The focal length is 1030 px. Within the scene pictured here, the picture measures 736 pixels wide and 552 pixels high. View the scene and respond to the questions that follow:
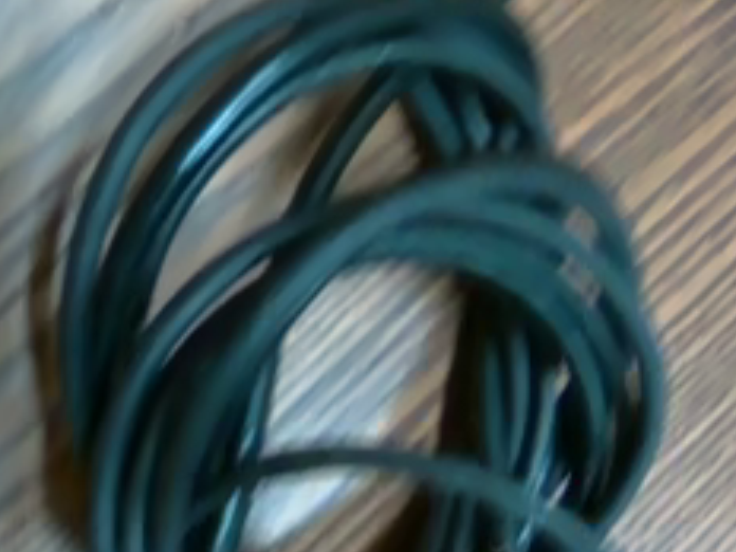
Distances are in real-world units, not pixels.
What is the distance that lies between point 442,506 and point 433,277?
0.117 ft

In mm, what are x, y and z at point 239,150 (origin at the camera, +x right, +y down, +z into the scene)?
(-19, -18, 151)

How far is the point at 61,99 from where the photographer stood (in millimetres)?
138

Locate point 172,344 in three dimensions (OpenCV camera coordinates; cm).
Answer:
(-2.6, 0.9, 13.6)

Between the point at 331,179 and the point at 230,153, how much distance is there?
17 mm

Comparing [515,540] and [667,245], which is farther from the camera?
[667,245]

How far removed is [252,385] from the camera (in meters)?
0.141

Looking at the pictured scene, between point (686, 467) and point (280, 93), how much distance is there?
10.6 cm

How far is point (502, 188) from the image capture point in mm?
149

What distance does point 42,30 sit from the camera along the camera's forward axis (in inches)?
5.34

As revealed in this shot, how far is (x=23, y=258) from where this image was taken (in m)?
0.138

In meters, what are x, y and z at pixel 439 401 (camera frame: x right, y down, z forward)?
(0.011, 0.020, 0.172)

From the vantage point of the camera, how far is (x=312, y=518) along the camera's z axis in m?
0.164

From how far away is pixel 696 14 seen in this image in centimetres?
18.7

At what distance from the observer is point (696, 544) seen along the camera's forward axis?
0.201 m

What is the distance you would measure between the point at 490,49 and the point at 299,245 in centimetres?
4.4

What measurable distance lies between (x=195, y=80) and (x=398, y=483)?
0.073m

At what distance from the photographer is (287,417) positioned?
0.159m

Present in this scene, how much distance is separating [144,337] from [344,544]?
5.3 cm
